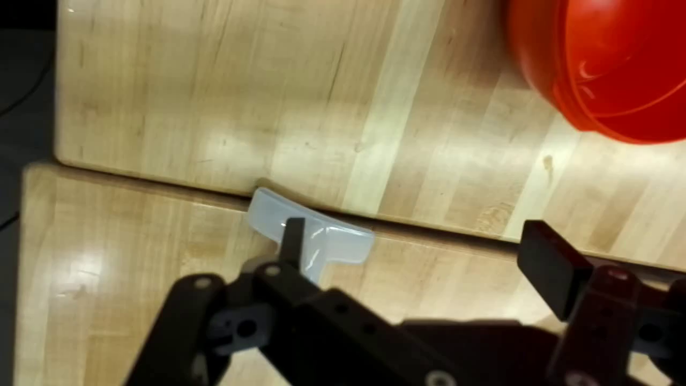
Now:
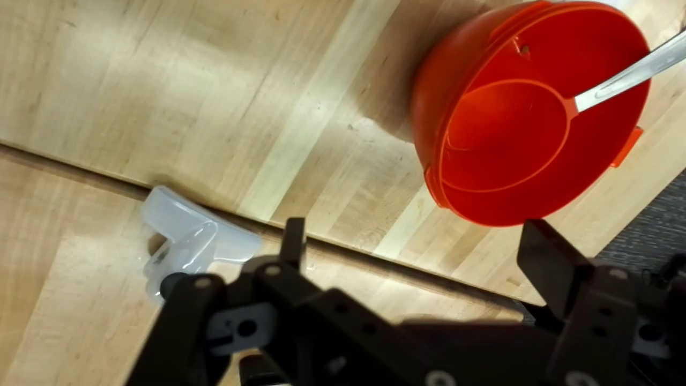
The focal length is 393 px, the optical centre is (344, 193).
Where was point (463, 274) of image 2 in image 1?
[625, 248]
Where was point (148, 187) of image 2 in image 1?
[249, 196]
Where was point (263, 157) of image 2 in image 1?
[357, 140]
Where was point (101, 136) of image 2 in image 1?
[200, 148]
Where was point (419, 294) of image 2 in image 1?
hidden
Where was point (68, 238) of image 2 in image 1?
[186, 262]
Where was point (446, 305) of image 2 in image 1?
hidden
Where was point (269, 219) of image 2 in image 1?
[377, 211]
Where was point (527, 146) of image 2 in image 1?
[674, 47]
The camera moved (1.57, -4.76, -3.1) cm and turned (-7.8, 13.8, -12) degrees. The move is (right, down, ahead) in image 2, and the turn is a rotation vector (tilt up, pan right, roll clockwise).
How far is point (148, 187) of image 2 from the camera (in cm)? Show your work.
Same point in image 1: (249, 196)
Lens distortion: small
With the camera's turn undone = (249, 196) rotated by (7.8, -13.8, 12) degrees = (147, 107)
Disparity in y = 107 - 187 = -80 px
Pixels from centre = 107 - 193 = -86 px
Depth = (focal length * move down - pixels from centre * move ahead) / disparity = (393 * (-4.76) - (-86) * (-3.1)) / (-80) = (-1870.68 - 266.6) / (-80) = -2137.28 / (-80) = 26.7 cm
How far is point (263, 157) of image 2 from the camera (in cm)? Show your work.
Same point in image 1: (357, 140)
Lens distortion: small
With the camera's turn undone = (357, 140) rotated by (7.8, -13.8, 12) degrees = (278, 77)
Disparity in y = 77 - 157 = -80 px
Pixels from centre = 77 - 193 = -116 px
Depth = (focal length * move down - pixels from centre * move ahead) / disparity = (393 * (-4.76) - (-116) * (-3.1)) / (-80) = (-1870.68 - 359.6) / (-80) = -2230.28 / (-80) = 27.9 cm
